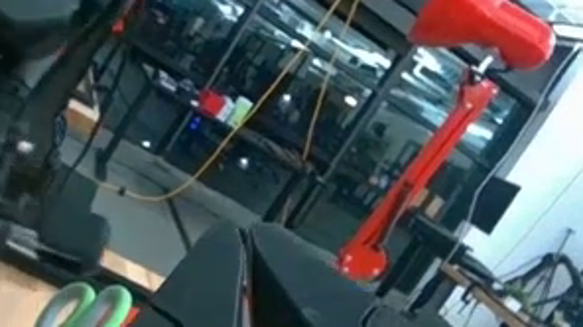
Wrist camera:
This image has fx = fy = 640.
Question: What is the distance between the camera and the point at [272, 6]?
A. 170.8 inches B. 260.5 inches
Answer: A. 170.8 inches

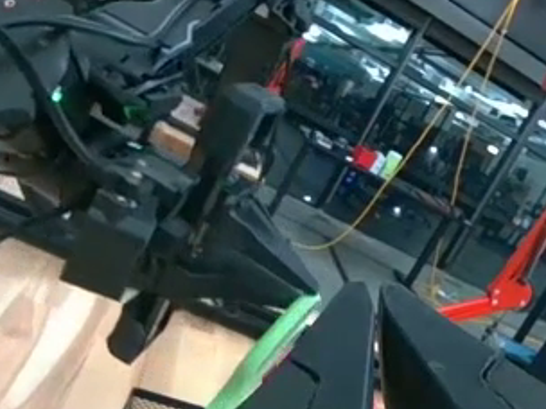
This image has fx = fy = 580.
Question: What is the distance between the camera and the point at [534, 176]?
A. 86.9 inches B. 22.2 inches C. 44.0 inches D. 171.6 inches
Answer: D. 171.6 inches

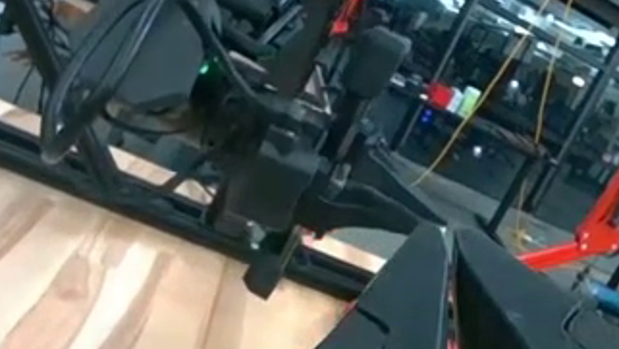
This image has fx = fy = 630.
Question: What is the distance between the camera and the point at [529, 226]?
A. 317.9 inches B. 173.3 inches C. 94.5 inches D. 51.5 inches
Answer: B. 173.3 inches

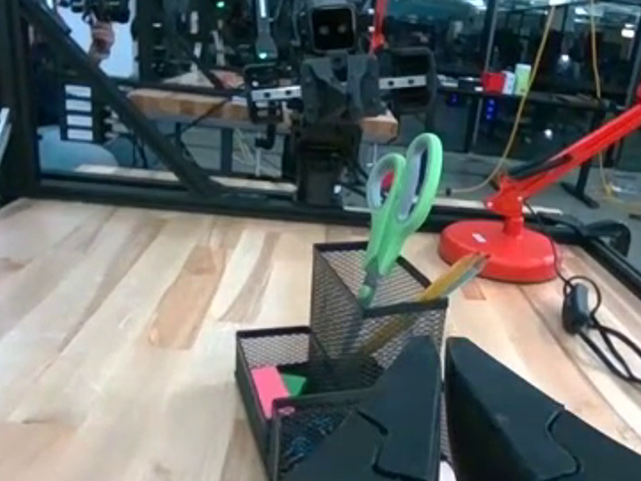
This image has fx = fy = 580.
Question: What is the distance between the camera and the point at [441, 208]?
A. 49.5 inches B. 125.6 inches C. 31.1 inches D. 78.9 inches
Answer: C. 31.1 inches

